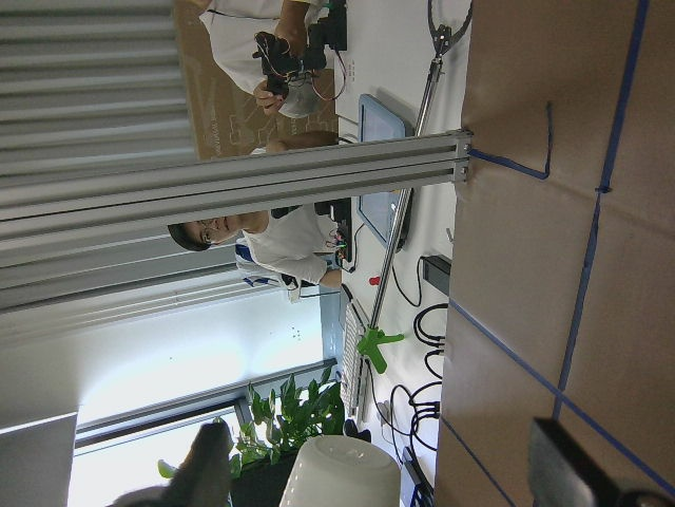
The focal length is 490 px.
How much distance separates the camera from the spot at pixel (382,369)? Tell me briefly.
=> 1.164 meters.
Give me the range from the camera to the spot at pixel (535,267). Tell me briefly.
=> Close to 0.578 meters.
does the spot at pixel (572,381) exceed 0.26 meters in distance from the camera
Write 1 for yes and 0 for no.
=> 1
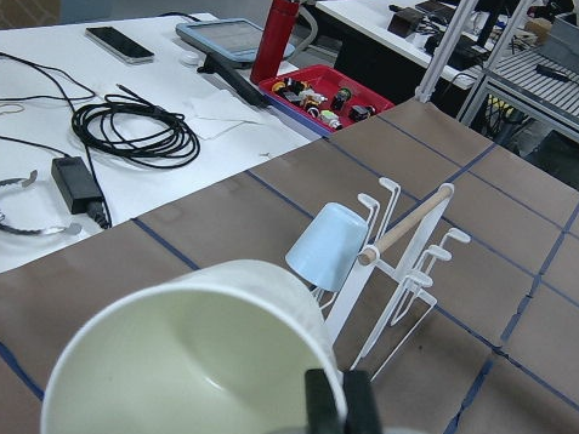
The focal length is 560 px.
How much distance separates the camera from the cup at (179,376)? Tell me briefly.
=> 0.210 meters.
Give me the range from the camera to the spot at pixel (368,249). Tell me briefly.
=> Close to 0.566 meters.
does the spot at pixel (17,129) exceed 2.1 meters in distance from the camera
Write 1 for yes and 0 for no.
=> 0
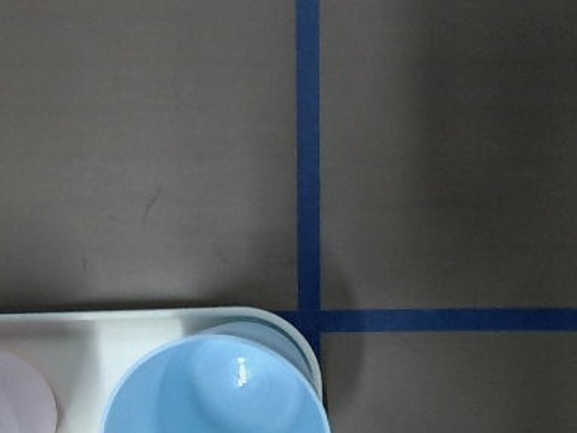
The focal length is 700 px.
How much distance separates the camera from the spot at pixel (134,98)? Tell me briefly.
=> 0.310 meters.
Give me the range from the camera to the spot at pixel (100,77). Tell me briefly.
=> Close to 0.310 meters.
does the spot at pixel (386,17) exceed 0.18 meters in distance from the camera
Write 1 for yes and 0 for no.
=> 1
